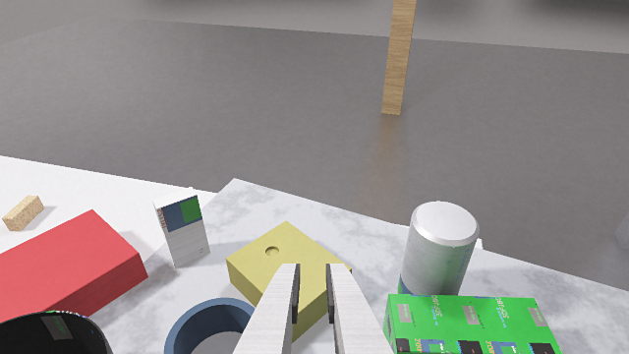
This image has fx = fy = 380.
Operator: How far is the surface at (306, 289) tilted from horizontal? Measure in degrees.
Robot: 0
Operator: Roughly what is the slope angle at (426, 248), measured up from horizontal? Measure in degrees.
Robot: 90
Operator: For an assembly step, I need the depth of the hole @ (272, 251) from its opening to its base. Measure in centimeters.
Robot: 0.5
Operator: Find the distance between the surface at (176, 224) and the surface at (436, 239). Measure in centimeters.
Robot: 29.7
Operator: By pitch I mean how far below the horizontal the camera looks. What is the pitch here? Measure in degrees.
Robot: 36
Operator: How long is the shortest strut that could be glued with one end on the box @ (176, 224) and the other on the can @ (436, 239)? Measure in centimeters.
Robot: 24.7
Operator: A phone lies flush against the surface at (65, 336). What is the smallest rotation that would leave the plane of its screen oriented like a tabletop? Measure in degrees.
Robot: 84
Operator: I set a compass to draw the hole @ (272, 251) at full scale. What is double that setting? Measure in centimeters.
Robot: 1.6
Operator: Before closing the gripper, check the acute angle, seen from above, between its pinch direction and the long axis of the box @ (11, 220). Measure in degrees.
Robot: 85
